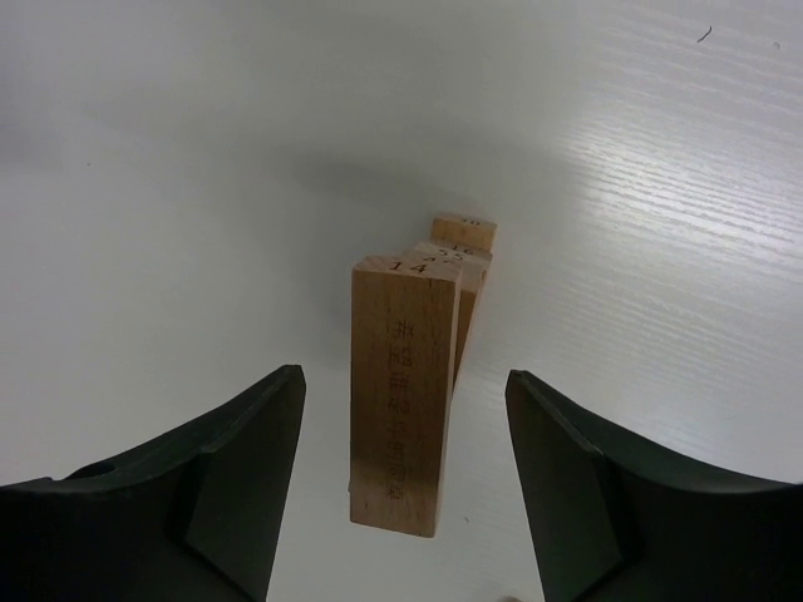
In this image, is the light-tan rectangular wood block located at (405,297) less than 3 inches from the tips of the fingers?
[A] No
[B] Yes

B

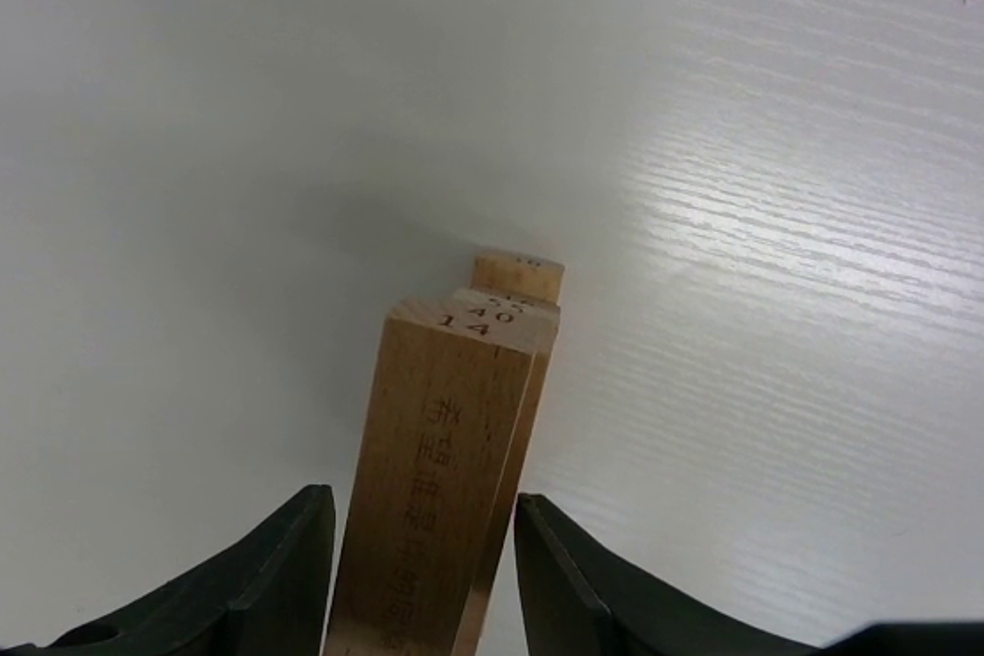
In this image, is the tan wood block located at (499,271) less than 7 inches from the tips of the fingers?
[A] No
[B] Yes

B

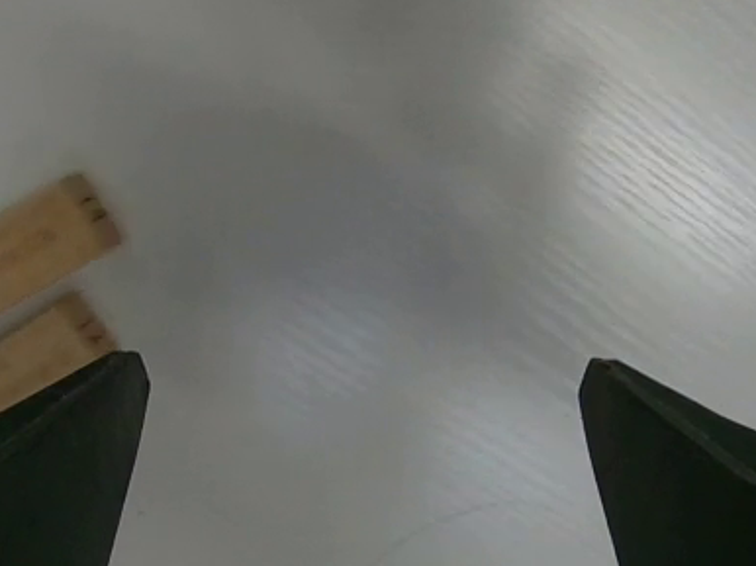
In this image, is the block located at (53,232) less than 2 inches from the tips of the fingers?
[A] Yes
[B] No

B

